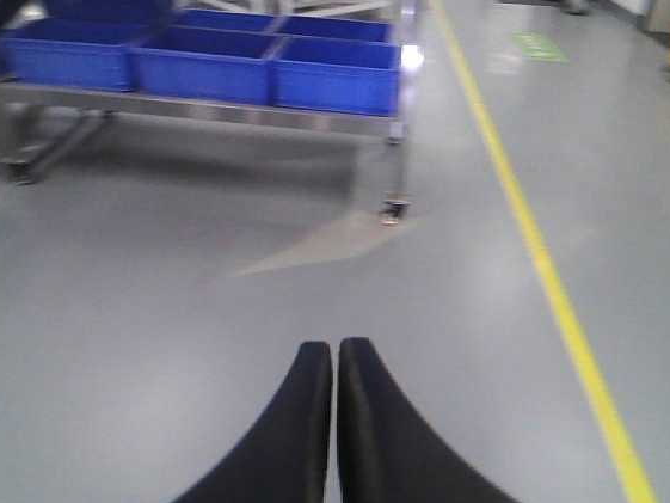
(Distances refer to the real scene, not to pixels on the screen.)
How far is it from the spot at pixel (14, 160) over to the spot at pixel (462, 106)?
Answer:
7.2 ft
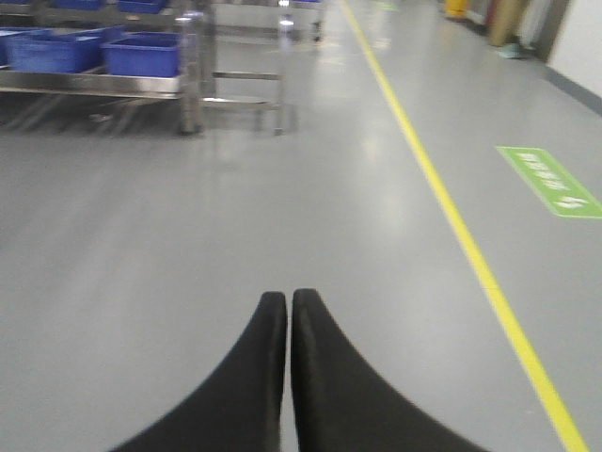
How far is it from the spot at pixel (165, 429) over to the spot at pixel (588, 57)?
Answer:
13.6 ft
